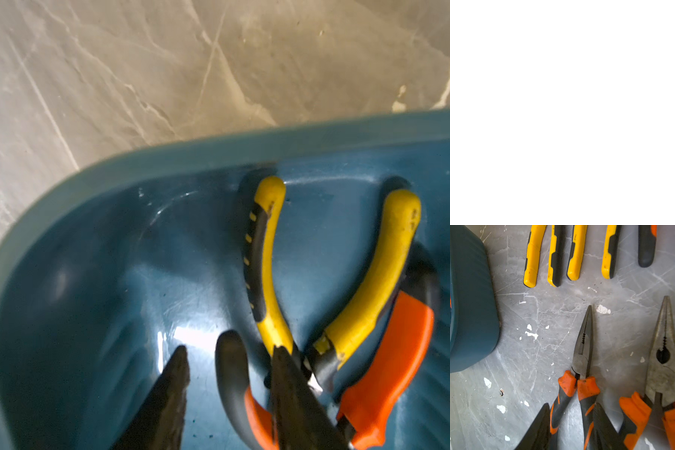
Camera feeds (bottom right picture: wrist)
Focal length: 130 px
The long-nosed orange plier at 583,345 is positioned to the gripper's right.
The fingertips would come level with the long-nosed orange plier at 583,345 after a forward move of 48 mm.
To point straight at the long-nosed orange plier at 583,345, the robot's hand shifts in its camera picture up.
